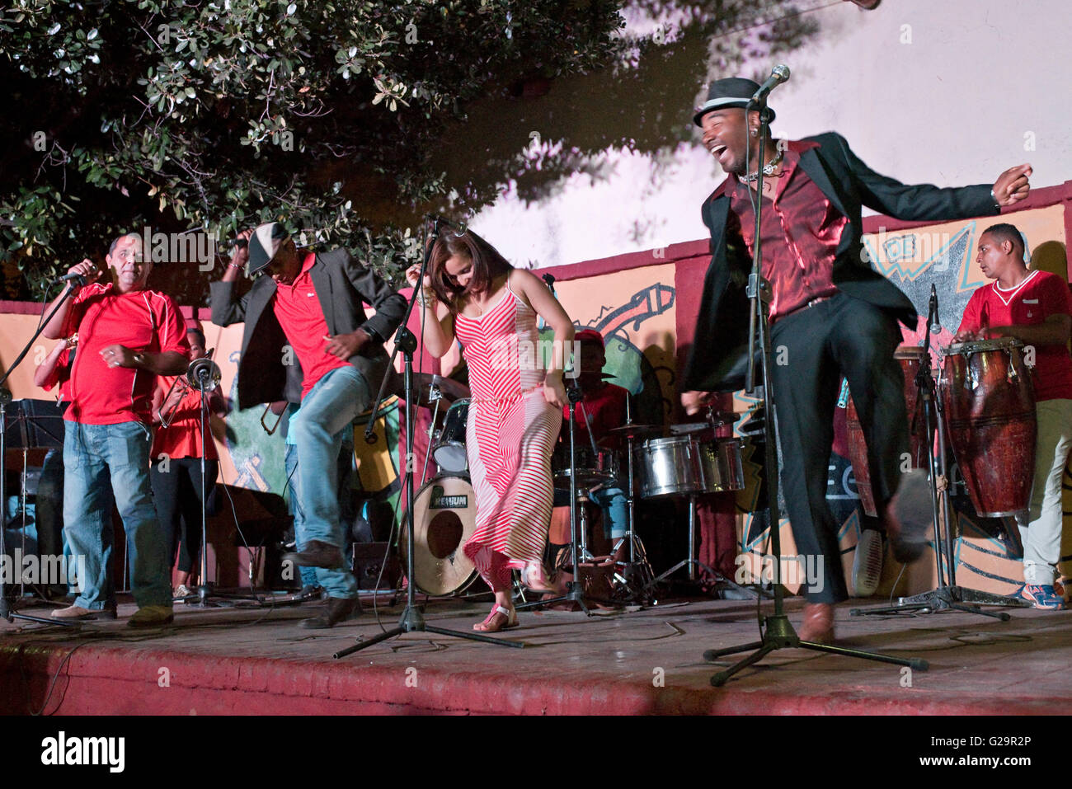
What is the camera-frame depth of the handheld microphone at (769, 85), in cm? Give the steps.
Edge pixels: (788, 66), (750, 103)
Real size parallel to the image plane ≈ 18.7 cm
Size in pixels = √((788 - 750)² + (103 - 66)²) = 53 px
Focal length ≈ 1060 px
Depth = focal length · real size / size in pixels = 1060 · 18.7 / 53 = 374.0 cm
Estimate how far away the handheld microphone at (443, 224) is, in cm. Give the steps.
Edge pixels: (425, 217), (464, 234)
Real size parallel to the image plane ≈ 19.9 cm
Size in pixels = √((464 - 425)² + (234 - 217)²) = 43 px
Depth = focal length · real size / size in pixels = 1060 · 19.9 / 43 = 490.6 cm
